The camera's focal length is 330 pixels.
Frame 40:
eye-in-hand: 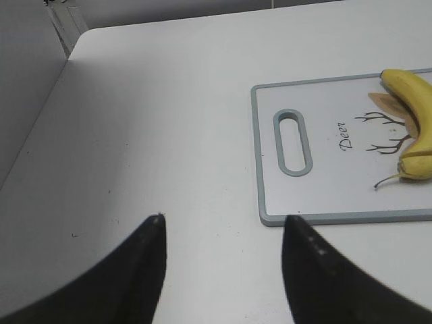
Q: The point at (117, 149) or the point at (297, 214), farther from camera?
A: point at (117, 149)
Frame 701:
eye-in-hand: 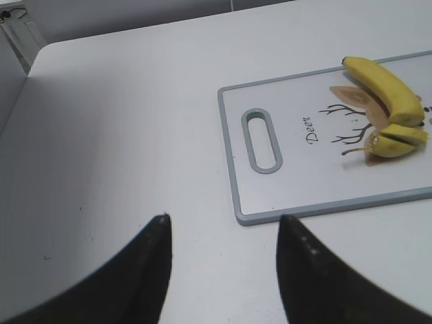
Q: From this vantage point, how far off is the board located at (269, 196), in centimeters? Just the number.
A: 37.2
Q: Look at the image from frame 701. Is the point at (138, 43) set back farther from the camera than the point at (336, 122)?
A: yes
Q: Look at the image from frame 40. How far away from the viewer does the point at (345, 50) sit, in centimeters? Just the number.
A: 52.7
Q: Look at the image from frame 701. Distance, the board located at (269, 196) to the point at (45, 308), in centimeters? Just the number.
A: 31.9
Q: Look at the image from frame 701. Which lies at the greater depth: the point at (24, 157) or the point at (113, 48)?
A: point at (113, 48)
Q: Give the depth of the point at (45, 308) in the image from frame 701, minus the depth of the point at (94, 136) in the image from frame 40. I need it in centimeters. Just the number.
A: -41.6
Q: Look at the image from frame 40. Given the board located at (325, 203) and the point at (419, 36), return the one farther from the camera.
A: point at (419, 36)
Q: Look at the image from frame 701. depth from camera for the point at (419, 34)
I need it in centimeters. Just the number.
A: 52.2
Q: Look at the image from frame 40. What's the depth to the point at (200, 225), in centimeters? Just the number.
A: 36.9
